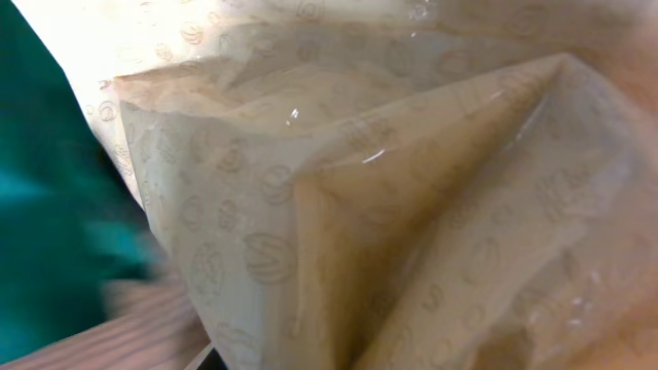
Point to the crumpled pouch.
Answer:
[392,195]

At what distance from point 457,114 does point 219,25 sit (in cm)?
7.0

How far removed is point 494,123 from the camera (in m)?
0.073

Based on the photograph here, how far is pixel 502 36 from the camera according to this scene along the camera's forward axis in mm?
80

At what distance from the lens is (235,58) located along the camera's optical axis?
0.095 metres

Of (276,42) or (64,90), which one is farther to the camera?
(64,90)

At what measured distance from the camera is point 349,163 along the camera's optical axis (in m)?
0.071

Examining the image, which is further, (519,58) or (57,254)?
(57,254)

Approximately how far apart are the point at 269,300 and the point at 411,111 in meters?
0.050

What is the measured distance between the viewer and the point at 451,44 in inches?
3.25

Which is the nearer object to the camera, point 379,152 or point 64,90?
point 379,152

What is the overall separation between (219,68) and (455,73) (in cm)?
6.4

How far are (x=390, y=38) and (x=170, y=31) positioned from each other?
65 millimetres

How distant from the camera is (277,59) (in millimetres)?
93

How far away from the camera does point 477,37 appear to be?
0.081 m

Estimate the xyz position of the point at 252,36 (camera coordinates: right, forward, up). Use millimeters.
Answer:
(-21, 93, 41)

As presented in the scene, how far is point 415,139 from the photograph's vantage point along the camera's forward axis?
2.77 inches

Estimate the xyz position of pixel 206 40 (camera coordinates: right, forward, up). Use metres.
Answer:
(-0.035, 0.097, 0.042)
